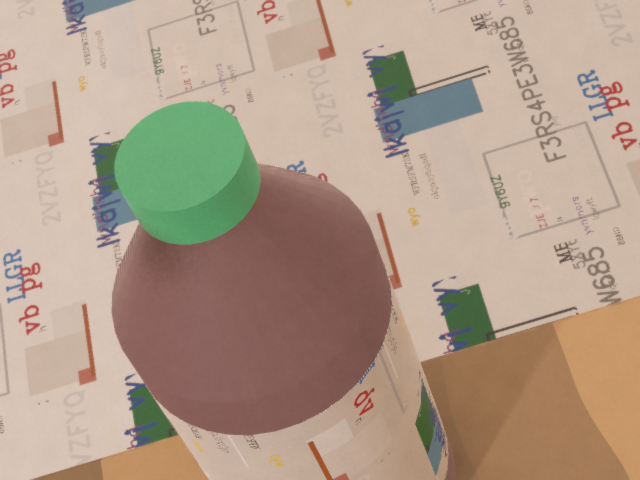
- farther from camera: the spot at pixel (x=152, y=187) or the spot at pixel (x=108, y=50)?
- The spot at pixel (x=108, y=50) is deeper.
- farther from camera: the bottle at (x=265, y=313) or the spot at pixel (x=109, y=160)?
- The spot at pixel (x=109, y=160) is deeper.
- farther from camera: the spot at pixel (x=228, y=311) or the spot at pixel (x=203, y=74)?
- The spot at pixel (x=203, y=74) is deeper.
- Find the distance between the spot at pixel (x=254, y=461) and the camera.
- The depth is 39.4cm.
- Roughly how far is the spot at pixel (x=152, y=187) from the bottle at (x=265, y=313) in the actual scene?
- I get 4.1cm.
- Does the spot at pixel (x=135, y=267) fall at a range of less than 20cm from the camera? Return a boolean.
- False
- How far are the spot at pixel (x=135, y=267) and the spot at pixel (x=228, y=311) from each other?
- Estimated: 2.8cm.
